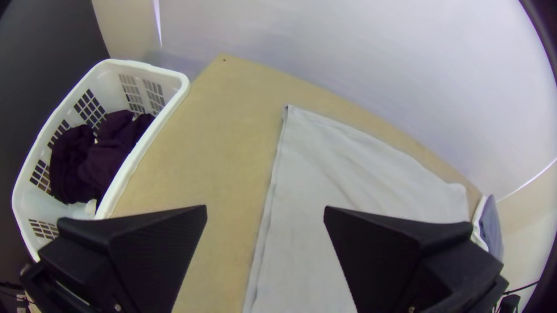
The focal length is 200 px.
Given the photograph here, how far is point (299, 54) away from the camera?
515mm

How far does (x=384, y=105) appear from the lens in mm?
521

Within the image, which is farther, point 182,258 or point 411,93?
point 411,93

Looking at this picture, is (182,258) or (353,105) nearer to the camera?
(182,258)

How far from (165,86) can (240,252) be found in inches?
16.02

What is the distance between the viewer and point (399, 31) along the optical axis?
327mm

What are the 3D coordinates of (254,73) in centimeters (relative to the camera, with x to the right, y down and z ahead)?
(-2.4, -20.4, 44.0)

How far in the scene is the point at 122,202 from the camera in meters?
0.27

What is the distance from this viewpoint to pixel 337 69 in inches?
19.92

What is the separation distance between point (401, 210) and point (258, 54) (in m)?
0.58

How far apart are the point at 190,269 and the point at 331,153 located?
0.32 metres

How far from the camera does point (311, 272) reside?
267 millimetres

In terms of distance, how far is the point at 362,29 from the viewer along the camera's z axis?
0.38 m

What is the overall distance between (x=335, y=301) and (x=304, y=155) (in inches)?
10.37

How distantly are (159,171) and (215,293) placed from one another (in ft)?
0.71

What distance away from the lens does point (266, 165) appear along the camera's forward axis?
0.34 metres

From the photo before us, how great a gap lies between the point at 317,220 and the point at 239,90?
30.2 cm

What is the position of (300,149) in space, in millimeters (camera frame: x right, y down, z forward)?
(66, -19, 363)

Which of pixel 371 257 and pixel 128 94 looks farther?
pixel 128 94

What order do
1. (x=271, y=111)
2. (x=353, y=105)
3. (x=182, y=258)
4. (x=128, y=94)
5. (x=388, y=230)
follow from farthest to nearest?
(x=128, y=94) → (x=353, y=105) → (x=271, y=111) → (x=182, y=258) → (x=388, y=230)

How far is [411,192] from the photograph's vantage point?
36.1cm

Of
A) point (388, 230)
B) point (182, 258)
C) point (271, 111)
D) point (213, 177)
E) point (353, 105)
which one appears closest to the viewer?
point (388, 230)

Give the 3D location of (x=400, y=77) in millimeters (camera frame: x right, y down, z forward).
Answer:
(377, -229, 426)
